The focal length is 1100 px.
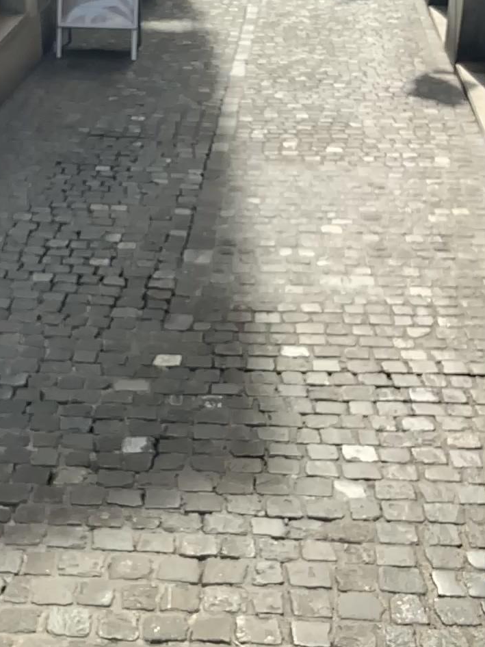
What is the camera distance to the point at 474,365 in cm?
385

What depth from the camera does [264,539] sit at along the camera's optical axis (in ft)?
9.18

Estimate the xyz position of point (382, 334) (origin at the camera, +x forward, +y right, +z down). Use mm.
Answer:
(4042, 505, 37)

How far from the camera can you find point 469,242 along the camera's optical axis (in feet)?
16.4

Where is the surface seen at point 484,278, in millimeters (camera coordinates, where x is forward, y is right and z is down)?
(4631, 1002, -192)

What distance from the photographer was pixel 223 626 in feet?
8.09

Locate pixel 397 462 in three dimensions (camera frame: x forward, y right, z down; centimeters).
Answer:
(320, 44, 39)

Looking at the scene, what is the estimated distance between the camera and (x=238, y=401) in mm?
3527

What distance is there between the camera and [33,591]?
8.35ft

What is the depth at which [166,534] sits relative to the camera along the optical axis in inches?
110

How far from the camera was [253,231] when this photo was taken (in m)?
4.98

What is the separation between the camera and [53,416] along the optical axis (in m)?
3.37
